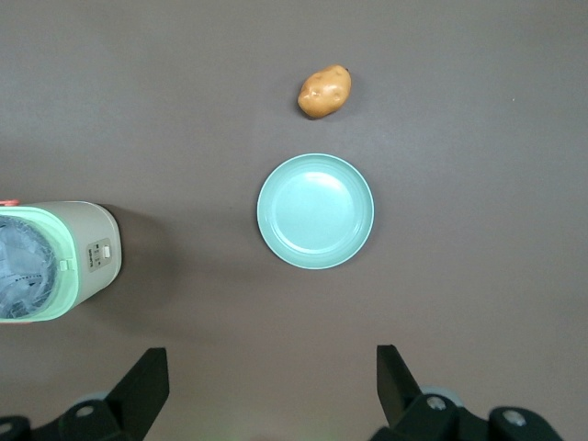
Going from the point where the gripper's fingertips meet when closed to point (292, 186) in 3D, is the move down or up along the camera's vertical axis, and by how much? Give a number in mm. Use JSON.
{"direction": "up", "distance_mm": 113}

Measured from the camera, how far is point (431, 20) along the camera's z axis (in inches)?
22.98

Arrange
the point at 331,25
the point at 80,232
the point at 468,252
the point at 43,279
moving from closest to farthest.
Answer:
the point at 43,279 < the point at 80,232 < the point at 331,25 < the point at 468,252

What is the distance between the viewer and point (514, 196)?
619mm

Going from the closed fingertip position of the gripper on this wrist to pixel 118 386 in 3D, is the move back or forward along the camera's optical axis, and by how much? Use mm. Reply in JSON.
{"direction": "back", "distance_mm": 46}

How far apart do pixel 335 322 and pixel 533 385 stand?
39.7 centimetres

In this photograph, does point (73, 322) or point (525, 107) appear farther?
point (73, 322)

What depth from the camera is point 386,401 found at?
0.120 m

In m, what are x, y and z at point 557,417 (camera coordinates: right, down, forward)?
(0.497, 0.377, 0.674)

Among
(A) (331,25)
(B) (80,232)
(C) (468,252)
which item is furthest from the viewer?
(C) (468,252)

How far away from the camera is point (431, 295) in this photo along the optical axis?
645mm

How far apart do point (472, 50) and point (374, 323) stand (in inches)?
19.89

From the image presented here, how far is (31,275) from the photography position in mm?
472

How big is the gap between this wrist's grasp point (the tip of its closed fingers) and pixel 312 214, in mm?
471

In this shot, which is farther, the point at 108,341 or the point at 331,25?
the point at 108,341

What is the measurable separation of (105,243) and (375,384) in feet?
1.781

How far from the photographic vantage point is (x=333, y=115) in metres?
0.606

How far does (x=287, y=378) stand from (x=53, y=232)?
1.520 feet

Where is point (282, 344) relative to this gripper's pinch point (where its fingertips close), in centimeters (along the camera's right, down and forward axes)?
(-1.9, 17.8, 50.6)

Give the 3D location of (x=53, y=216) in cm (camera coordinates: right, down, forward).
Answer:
(-33.0, -0.7, 47.5)

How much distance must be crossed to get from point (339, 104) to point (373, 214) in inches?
7.47

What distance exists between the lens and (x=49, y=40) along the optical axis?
59.6 centimetres

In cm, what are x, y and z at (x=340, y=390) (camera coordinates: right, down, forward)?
(8.1, 32.4, 67.2)

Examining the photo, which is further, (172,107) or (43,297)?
(172,107)

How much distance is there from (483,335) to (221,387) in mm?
503

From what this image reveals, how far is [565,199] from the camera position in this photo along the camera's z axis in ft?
2.031

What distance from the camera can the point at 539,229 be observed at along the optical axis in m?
0.626
